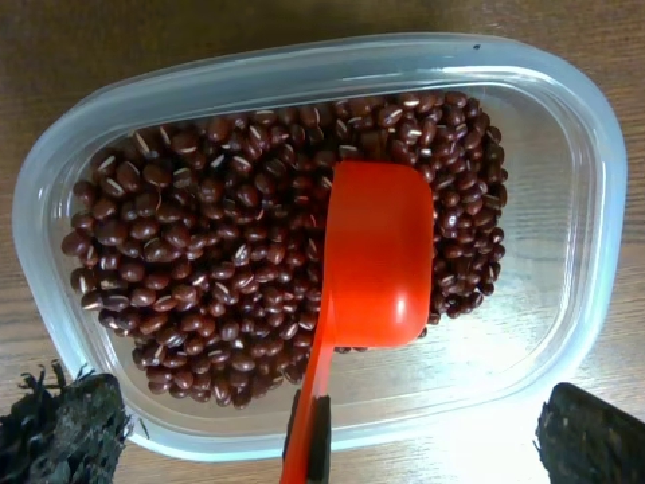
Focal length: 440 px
The range offset of pixel column 264, row 22 beyond pixel column 386, row 67 is 6.0 cm.
The range offset of pixel column 131, row 270 beyond pixel column 83, row 108 is 2.1 cm.
The photo places pixel column 191, row 242 at a depth of 12.7 cm.
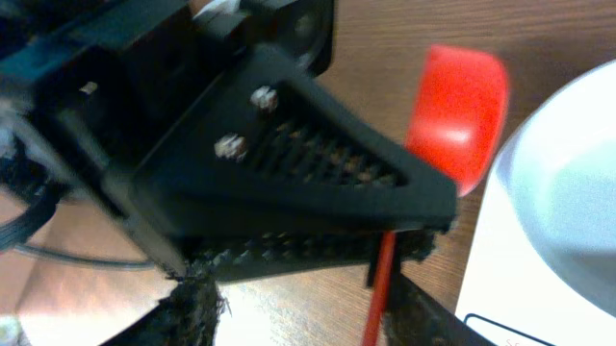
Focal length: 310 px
The range offset of pixel column 64, row 291 beyond pixel column 50, row 21 is 44.9 cm.
The range offset of pixel column 459, row 284 beyond pixel column 70, row 71 is 15.6 cm.
The photo places pixel column 308, row 282 at a depth of 28.5 cm.
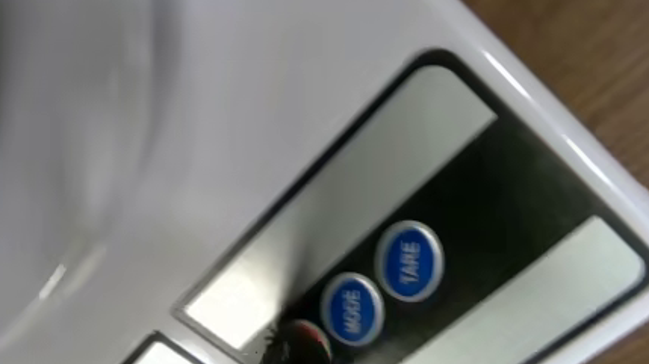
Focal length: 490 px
The photo places pixel column 65, row 237 at a depth of 7.6 cm.
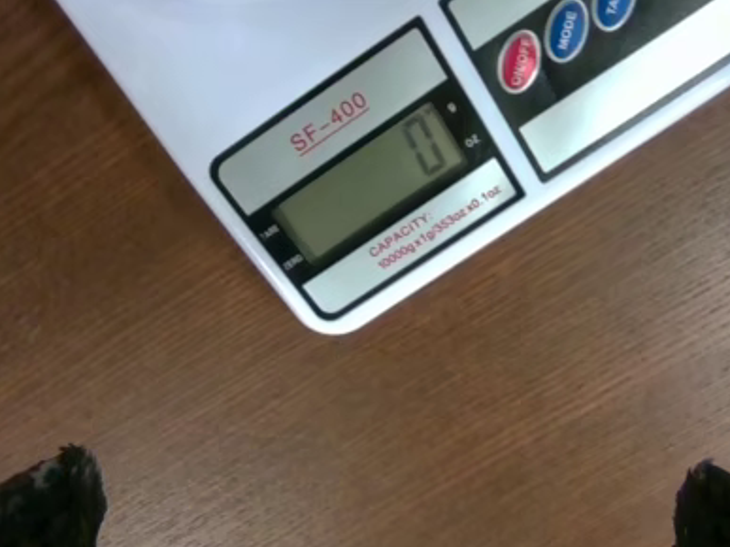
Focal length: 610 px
The photo places pixel column 412, row 255 at a depth of 17.3 cm.
